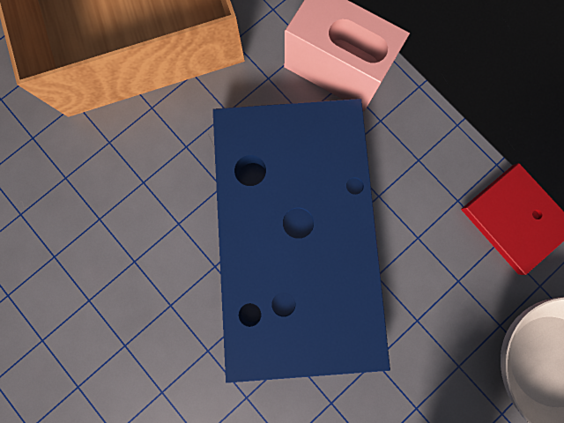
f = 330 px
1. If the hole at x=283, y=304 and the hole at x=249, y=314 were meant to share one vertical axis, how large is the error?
1.0 inches
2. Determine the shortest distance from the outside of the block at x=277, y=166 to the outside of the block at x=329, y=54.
0.2 inches
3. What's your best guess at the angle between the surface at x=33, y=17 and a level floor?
90 degrees
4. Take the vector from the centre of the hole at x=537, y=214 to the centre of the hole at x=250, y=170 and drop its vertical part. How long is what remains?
8.8 inches
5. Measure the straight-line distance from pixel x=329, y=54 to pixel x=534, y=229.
8.0 inches
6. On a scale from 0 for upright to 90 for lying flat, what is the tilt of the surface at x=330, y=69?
0 degrees
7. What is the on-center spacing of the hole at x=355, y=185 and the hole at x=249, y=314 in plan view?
4.7 inches
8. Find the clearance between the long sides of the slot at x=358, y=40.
0.8 inches
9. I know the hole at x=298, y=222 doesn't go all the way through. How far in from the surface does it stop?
0.2 inches
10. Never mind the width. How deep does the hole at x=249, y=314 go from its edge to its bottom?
0.6 inches
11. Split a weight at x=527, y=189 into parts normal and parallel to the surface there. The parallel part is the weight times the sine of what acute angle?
0 degrees
